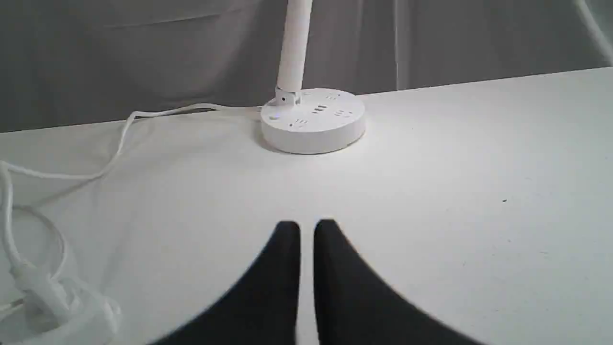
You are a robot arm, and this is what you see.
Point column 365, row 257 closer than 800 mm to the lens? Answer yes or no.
yes
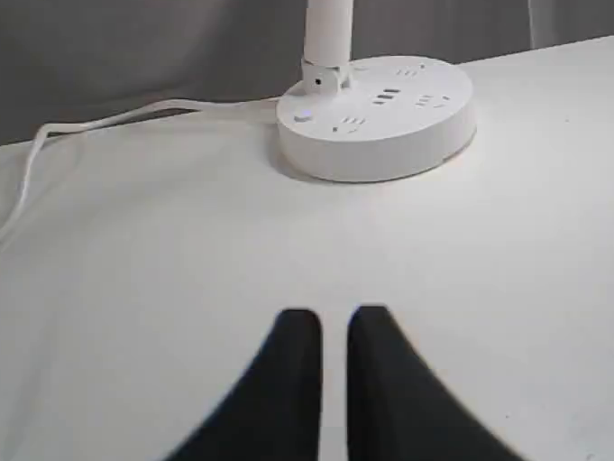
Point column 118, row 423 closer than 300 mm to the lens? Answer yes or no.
no
